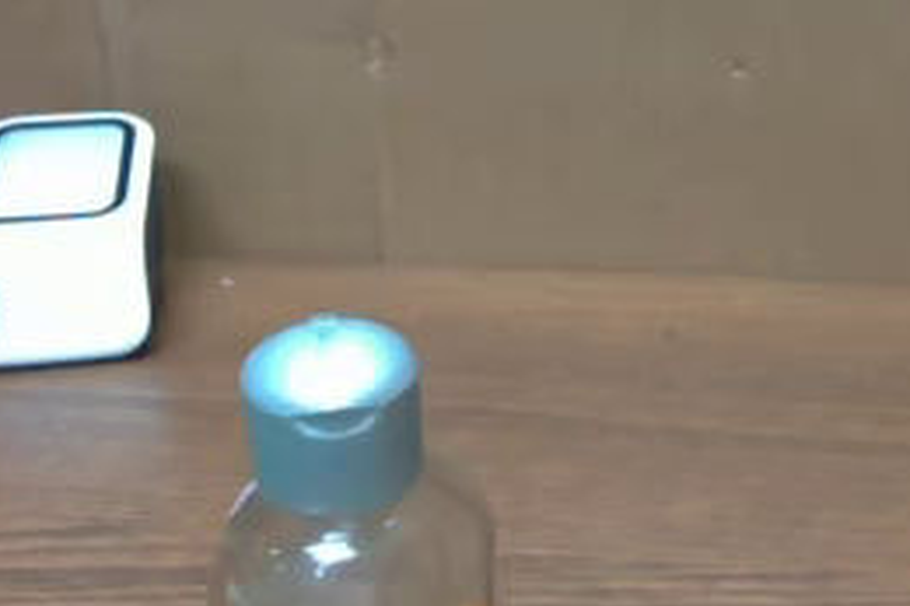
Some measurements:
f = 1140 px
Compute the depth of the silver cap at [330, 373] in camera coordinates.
195 mm.
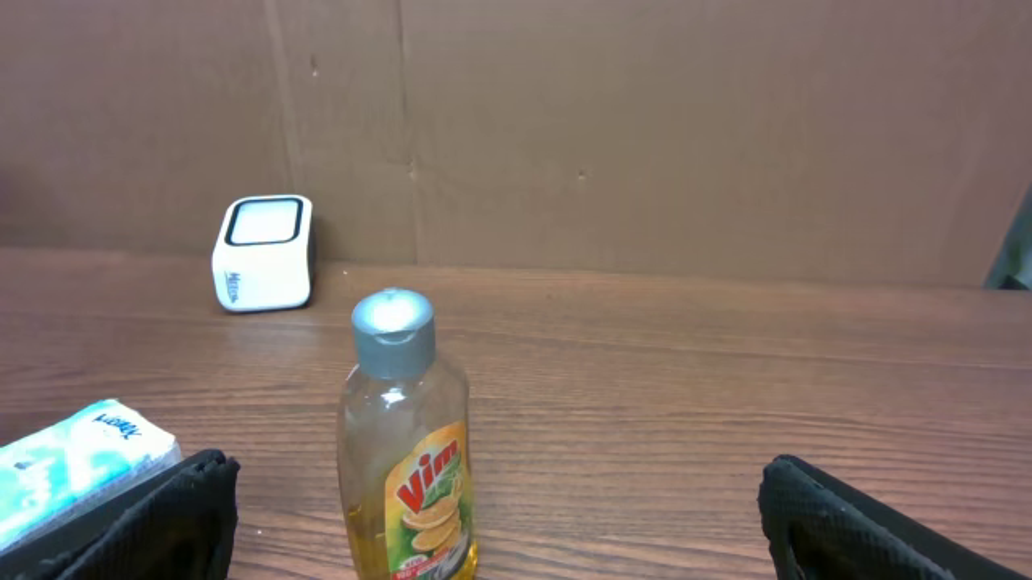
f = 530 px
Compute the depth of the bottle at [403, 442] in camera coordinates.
205 mm.
